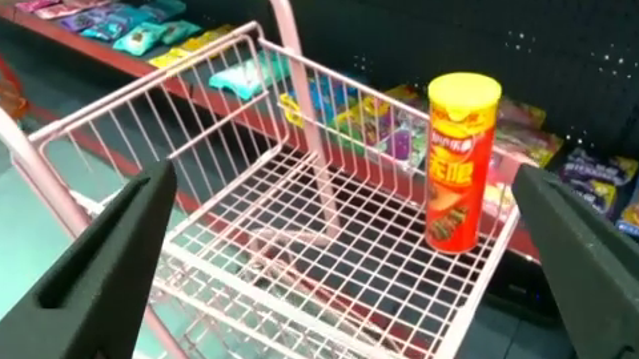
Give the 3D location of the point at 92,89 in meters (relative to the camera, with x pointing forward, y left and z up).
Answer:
(1.949, 1.023, 0.405)

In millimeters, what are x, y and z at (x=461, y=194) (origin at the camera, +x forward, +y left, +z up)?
(479, -159, -18)

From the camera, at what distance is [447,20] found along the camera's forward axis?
2.901ft

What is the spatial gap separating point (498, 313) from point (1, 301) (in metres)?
1.419

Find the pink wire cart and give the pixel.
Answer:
[288,281]

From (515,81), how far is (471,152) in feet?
1.698

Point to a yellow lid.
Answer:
(465,92)

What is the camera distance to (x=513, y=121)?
35.55 inches

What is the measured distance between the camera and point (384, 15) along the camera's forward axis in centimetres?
95.8

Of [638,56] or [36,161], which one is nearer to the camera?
[36,161]

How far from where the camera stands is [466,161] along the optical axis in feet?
1.483

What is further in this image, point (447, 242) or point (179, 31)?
point (179, 31)

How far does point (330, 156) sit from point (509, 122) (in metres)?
0.382

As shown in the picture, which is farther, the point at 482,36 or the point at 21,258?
the point at 21,258

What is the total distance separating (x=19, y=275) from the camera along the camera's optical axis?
4.426 ft

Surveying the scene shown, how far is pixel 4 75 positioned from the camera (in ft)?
6.845

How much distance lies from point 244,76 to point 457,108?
66.3 centimetres

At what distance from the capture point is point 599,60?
76.7 cm

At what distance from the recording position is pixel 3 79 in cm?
209.7
